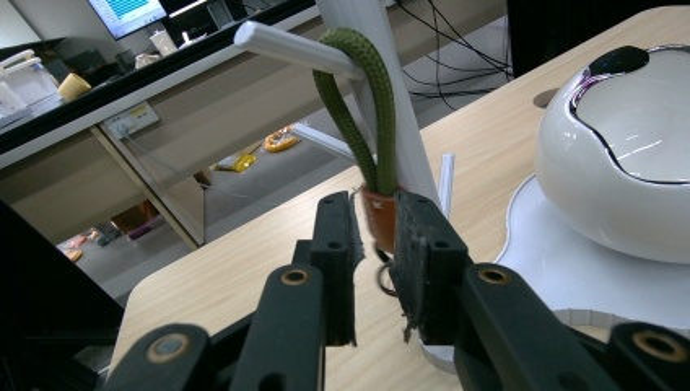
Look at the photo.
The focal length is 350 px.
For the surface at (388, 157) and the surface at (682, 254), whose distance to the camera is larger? The surface at (682, 254).
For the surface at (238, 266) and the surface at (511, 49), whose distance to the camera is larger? The surface at (511, 49).
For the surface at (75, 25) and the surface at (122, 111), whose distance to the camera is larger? The surface at (75, 25).
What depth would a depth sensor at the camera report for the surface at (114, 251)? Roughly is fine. 1.9 m.
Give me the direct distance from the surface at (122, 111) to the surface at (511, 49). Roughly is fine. 1.5 m.
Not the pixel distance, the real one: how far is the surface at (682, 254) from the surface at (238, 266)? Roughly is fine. 0.3 m.
